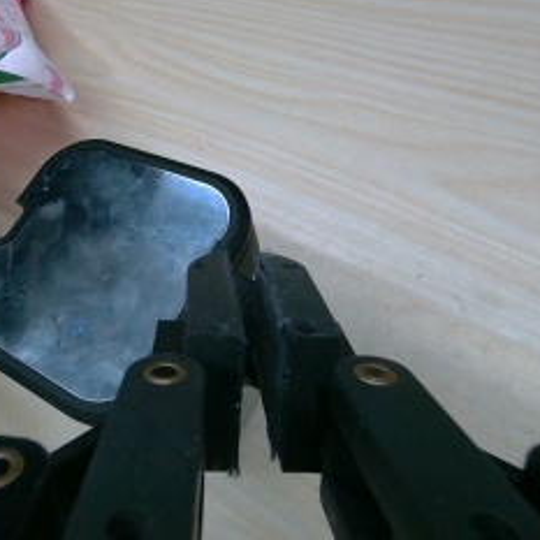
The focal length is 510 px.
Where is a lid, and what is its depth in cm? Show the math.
Position in the image: (98, 267)
Edges: (26, 385), (185, 166)
Span in the image = √((185 - 26)² + (385 - 166)²) = 271 px
True span ≈ 7.2 cm
Distance from the camera = focal length × true span / span in the image = 510 × 7.2 / 271 = 13.5 cm
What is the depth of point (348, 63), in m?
0.261
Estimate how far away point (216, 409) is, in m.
0.077
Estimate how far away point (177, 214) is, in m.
0.130
